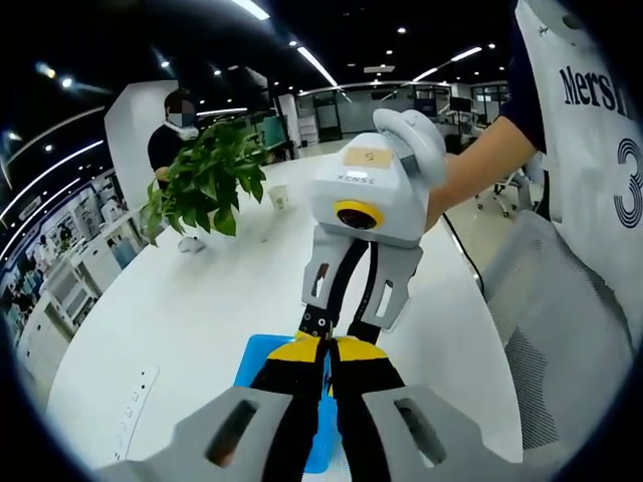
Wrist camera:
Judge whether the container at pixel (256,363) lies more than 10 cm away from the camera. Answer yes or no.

yes

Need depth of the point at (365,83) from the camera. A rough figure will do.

It's 474 cm away.

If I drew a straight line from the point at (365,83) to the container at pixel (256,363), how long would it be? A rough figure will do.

I get 660 cm.

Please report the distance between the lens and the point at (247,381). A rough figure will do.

21 cm.

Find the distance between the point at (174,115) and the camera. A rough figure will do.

Approximately 92 cm.

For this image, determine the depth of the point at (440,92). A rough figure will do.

I'd say 426 cm.

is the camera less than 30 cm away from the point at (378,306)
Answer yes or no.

yes

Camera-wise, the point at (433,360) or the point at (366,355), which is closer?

Going with the point at (366,355).

